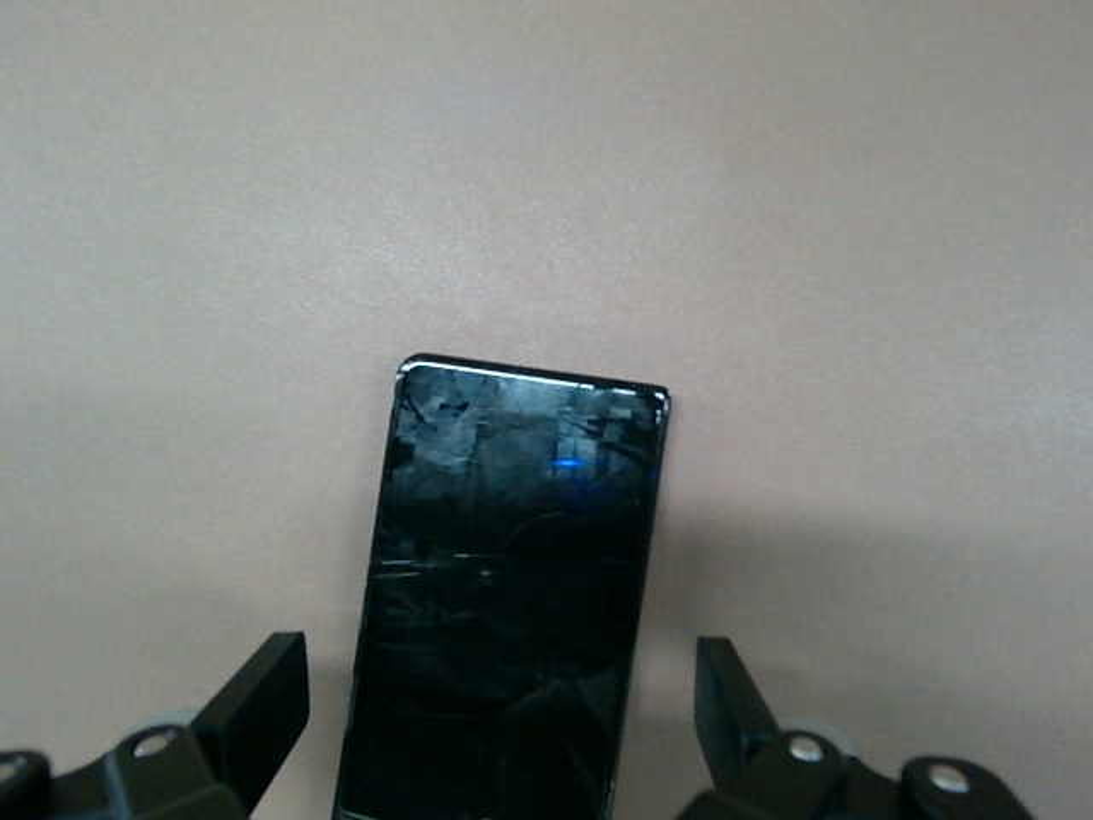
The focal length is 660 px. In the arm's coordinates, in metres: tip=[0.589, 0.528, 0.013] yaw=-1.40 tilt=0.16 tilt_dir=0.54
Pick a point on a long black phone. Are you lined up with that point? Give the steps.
Long black phone: at (502, 583)
Where the gripper would land: (508, 649)
Offset right in the picture ~ -0.002 m
Offset up in the picture ~ 0.017 m
Picture right, in the arm's axes = (cos(yaw), sin(yaw)) = (cos(-1.40), sin(-1.40)) = (0.170, -0.985)
Picture up, in the arm's axes = (-sin(yaw), cos(yaw)) = (0.985, 0.170)
Move = offset right * picture right + offset up * picture up = -0.002 * (0.170, -0.985) + 0.017 * (0.985, 0.170) = (0.016, 0.005) m
Target = tip + move = (0.589, 0.528) + (0.016, 0.005) = (0.605, 0.533) m
Length of the move = sqrt(0.016**2 + 0.005**2) = 0.017 m
Lined up (within 0.02 m)? 0.017 < 0.02, so yes
